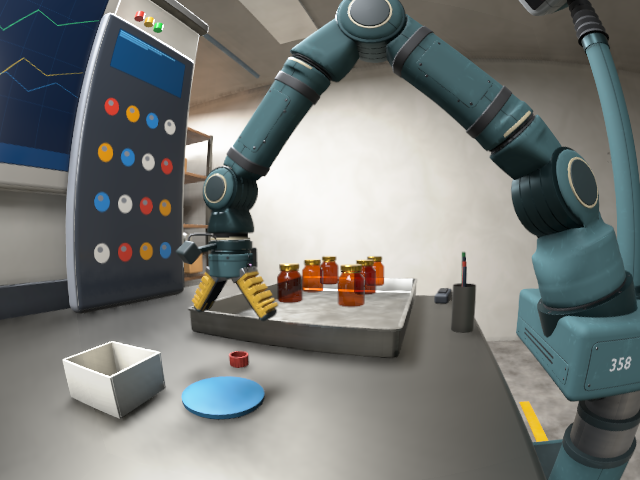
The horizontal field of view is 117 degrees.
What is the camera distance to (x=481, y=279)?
2.80 metres

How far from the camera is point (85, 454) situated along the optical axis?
0.19 metres

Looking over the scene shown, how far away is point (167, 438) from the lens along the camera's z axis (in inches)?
10.01

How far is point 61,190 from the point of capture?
65.8 centimetres

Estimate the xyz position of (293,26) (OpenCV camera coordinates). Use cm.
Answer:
(-23.7, -190.7, 235.9)

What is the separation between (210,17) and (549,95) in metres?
3.43

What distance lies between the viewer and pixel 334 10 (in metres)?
2.18

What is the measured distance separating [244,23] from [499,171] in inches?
109.93

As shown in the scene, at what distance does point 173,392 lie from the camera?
358 mm

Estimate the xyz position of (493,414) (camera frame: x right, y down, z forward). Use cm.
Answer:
(19.9, 20.1, 28.5)

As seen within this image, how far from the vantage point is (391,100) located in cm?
308.0

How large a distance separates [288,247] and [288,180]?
29.71 inches

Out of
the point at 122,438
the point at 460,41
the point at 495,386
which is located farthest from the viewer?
the point at 460,41

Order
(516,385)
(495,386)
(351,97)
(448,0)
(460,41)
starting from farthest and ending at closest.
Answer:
(351,97) > (460,41) > (448,0) > (516,385) > (495,386)

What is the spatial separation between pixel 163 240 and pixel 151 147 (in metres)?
0.32

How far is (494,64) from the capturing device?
267.0 cm

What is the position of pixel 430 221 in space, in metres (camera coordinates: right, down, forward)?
(1.091, -0.183, 2.976)

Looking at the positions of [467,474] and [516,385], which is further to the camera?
[516,385]

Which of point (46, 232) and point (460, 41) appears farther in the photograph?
point (460, 41)

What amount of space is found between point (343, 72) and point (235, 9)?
2.50 metres

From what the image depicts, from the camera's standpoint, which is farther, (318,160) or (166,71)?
(318,160)

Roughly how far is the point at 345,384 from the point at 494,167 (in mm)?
3026

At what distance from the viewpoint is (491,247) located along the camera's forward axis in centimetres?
276.7
